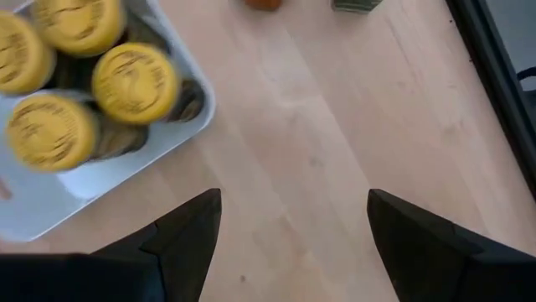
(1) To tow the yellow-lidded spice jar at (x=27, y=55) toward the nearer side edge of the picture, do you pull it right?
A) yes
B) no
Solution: B)
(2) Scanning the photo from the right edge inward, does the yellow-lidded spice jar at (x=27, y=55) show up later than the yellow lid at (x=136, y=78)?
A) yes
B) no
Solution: A)
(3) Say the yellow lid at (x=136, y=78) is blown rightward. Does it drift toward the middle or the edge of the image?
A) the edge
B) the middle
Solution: B)
